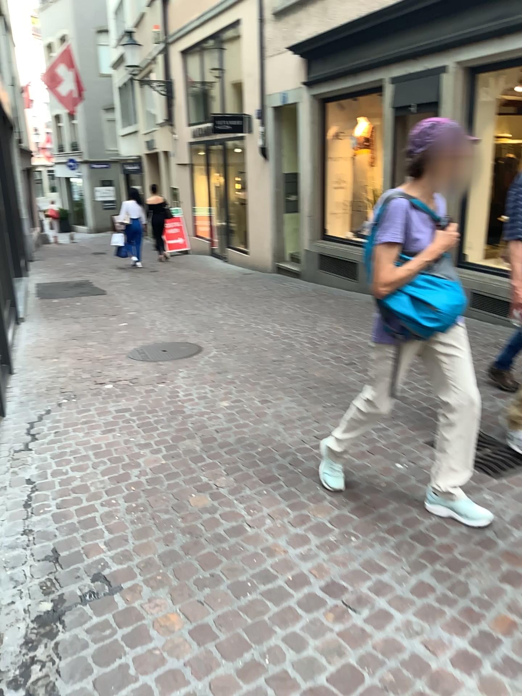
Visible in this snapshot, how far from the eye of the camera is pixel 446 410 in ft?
8.14

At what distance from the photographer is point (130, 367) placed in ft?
15.9

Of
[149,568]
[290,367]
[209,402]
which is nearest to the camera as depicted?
[149,568]

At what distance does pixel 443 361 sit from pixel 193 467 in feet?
4.68

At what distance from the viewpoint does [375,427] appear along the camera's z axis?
3.48 meters

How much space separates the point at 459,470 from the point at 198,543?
1.16 meters

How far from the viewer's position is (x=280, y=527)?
2510 millimetres

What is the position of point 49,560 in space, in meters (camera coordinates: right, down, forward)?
(-0.85, 0.89, 2.34)

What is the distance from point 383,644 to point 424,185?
1624 millimetres

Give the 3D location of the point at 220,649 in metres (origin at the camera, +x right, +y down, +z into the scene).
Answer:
(-0.13, 0.98, 1.84)

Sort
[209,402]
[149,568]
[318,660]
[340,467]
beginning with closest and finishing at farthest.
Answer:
1. [318,660]
2. [149,568]
3. [340,467]
4. [209,402]

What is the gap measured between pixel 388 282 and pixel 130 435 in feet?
6.46

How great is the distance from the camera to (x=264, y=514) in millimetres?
2619

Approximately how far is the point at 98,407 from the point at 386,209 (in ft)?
8.33

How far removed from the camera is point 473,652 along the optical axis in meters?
1.80

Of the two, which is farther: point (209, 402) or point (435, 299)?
point (209, 402)

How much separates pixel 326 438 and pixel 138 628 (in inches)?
53.9

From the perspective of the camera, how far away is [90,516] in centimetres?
263

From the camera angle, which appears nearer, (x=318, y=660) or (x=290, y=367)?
(x=318, y=660)

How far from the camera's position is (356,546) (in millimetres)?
2355

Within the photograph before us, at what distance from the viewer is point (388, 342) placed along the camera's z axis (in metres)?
2.39

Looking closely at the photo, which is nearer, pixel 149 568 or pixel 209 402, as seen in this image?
pixel 149 568

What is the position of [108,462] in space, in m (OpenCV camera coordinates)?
(-0.83, 0.67, 3.17)
